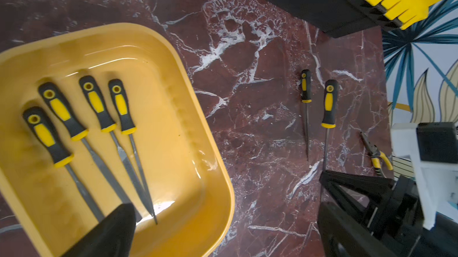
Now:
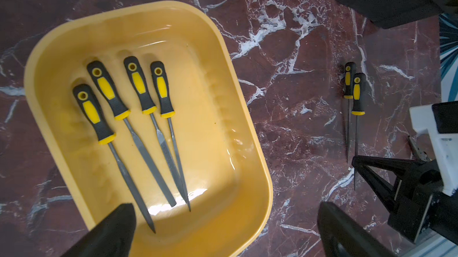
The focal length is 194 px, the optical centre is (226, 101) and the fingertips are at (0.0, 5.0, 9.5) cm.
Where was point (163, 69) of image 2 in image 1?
[122, 87]
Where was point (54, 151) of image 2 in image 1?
out of view
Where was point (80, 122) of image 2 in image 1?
[32, 147]
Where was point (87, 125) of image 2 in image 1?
[40, 149]
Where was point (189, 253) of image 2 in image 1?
out of view
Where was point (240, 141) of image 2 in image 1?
[202, 151]
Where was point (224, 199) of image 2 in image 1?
[191, 208]
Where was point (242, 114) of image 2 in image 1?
[201, 126]
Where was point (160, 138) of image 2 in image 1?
[121, 155]
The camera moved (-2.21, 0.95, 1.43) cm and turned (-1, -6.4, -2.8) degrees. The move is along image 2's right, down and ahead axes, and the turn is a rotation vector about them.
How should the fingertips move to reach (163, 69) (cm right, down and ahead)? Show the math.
Match in image 1: (122, 87)
Lens distortion: small
Without the rotation = (122, 87) rotated by (1, 6.4, 2.8) degrees = (149, 80)
Shift in x = 149 − 163 = -14 px
Pixels from centre = 149 − 226 = -77 px
Depth = (focal length × move right − pixels from centre × move ahead) / shift = (194 × (-2.21) − (-77) × 1.43) / (-14) = (-428.74 − (-110.11)) / (-14) = -318.63 / (-14) = 22.8 cm
Right of the camera ≈ -7.4 cm
Down from the camera ≈ -3.5 cm
From the fingertips = (right, down, depth) − fingertips = (-7.4, -3.5, 22.8) − (0.0, 5.0, 9.5) = (-7.4, -8.5, 13.3) cm
Is that point where the fingertips would close? no
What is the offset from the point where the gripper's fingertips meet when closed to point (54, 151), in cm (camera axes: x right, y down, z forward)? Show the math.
Match in image 1: out of view, so can't triangulate
Depth by eye ≈ 14.5 cm
Right of the camera ≈ -12.9 cm
Down from the camera ≈ 3.5 cm
From the fingertips = (right, down, depth) − fingertips = (-12.9, 3.5, 14.5) − (0.0, 5.0, 9.5) = (-12.9, -1.5, 5.0) cm
Is that point where the fingertips would close? no
